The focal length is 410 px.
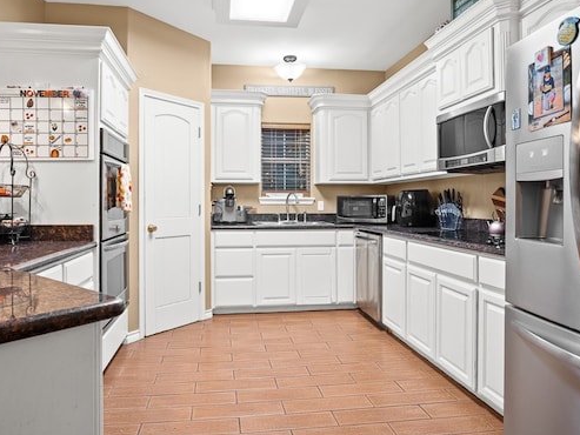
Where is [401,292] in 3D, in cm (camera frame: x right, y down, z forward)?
(86, 58, 322)

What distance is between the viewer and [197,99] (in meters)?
3.78

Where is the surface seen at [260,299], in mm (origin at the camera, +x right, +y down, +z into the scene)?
(-299, 817, 4094)

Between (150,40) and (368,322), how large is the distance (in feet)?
10.5

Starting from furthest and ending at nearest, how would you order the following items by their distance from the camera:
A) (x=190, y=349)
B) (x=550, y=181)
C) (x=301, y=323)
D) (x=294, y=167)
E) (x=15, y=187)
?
(x=294, y=167)
(x=301, y=323)
(x=190, y=349)
(x=15, y=187)
(x=550, y=181)

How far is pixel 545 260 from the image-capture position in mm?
1579

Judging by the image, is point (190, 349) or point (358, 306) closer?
point (190, 349)

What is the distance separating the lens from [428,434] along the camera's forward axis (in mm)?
2049

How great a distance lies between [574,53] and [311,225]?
297 cm

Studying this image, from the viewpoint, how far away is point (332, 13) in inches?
136

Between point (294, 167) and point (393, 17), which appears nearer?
point (393, 17)

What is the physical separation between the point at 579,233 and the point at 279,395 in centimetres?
174

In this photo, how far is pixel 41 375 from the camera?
0.72m

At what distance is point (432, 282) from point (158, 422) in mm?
1847

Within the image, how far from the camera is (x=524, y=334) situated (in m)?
1.69

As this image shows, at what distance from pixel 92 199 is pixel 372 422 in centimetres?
210

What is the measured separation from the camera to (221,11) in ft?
10.1

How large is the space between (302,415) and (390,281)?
1.56 metres

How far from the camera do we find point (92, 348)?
2.59 ft

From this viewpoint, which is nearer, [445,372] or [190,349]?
[445,372]

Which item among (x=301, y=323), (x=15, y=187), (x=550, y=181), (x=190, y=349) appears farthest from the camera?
(x=301, y=323)

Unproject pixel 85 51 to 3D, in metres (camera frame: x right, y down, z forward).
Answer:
(-1.30, -1.05, 2.49)

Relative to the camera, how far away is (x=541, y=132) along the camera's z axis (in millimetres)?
1586
